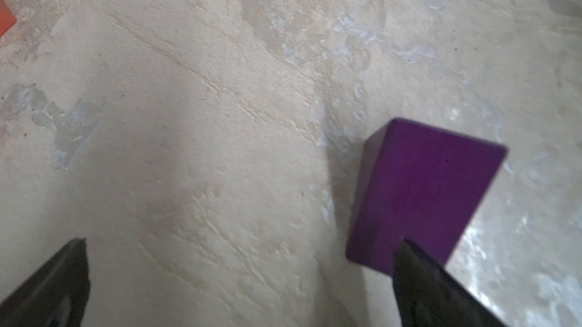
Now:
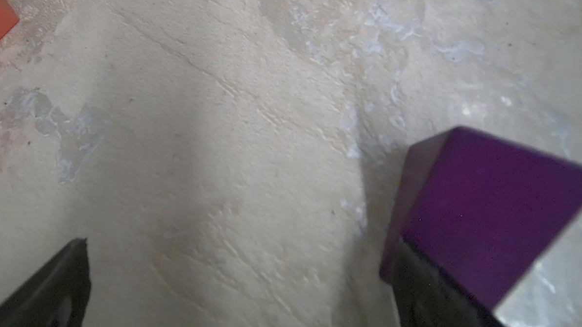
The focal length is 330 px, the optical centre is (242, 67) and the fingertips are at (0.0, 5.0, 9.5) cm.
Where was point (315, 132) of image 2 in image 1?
[289, 124]
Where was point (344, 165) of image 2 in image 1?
[313, 153]
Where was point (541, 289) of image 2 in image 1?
[474, 255]
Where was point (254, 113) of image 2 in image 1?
[235, 107]
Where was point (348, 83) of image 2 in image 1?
[318, 81]
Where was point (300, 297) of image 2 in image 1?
[272, 268]
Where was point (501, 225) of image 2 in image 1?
[435, 195]
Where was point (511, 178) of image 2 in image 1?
[440, 154]
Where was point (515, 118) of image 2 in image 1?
[458, 112]
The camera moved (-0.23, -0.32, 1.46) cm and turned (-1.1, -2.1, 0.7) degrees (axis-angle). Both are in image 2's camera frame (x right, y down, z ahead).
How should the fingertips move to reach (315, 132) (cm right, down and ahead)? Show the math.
In image 1: (289, 124)
Lens distortion: small
Without the rotation = (289, 124) rotated by (1.1, 2.1, -0.7) degrees = (302, 117)
Parallax in y = 117 - 132 = -15 px
Pixels from centre = 117 - 67 = 50 px
Depth = (focal length × move down - pixels from centre × move ahead) / parallax = (330 × (-0.32) - 50 × 1.46) / (-15) = (-105.6 - 73) / (-15) = -178.6 / (-15) = 11.9 cm
Right of the camera ≈ 2.7 cm
Down from the camera ≈ 2.2 cm
From the fingertips = (right, down, depth) - fingertips = (2.7, 2.2, 11.9) - (0.0, 5.0, 9.5) = (2.7, -2.8, 2.4) cm
Is that point where the fingertips would close? no
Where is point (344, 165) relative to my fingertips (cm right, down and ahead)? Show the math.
In image 1: (313, 153)
Lens distortion: small
Without the rotation = (313, 153) rotated by (1.1, 2.1, -0.7) degrees = (326, 146)
Parallax in y = 146 - 165 = -19 px
Pixels from centre = 146 - 67 = 79 px
Depth = (focal length × move down - pixels from centre × move ahead) / parallax = (330 × (-0.32) - 79 × 1.46) / (-19) = (-105.6 - 115.34) / (-19) = -220.94 / (-19) = 11.6 cm
Right of the camera = (x - centre x) × depth / focal length = (344 - 242) × 11.6 / 330 = 3.6 cm
Down from the camera = (y - centre y) × depth / focal length = (165 - 67) × 11.6 / 330 = 3.4 cm
From the fingertips = (right, down, depth) - fingertips = (3.6, 3.4, 11.6) - (0.0, 5.0, 9.5) = (3.6, -1.6, 2.1) cm
Is that point where the fingertips would close? no
